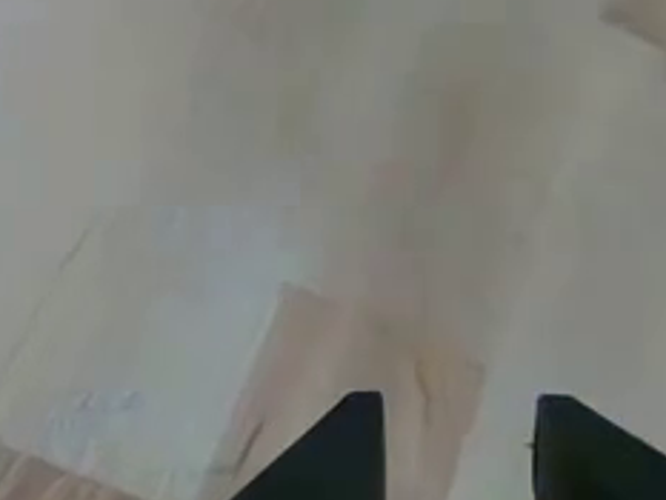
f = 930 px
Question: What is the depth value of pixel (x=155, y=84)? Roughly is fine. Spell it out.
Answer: Eight inches.

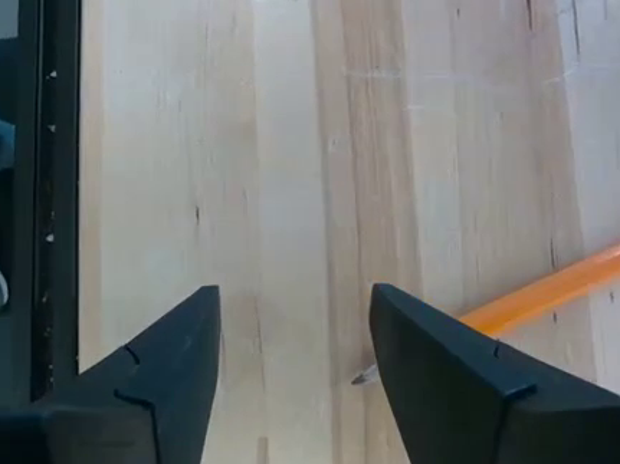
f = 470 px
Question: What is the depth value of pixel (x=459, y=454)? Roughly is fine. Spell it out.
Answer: Three inches.

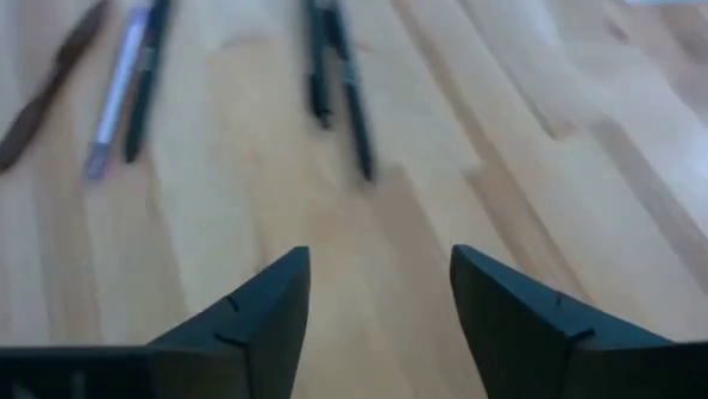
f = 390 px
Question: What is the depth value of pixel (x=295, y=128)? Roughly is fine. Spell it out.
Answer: Nine inches.

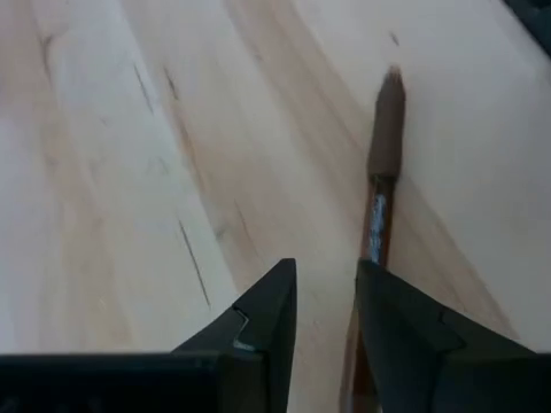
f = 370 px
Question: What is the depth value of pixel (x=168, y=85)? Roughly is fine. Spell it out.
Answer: Seven inches.

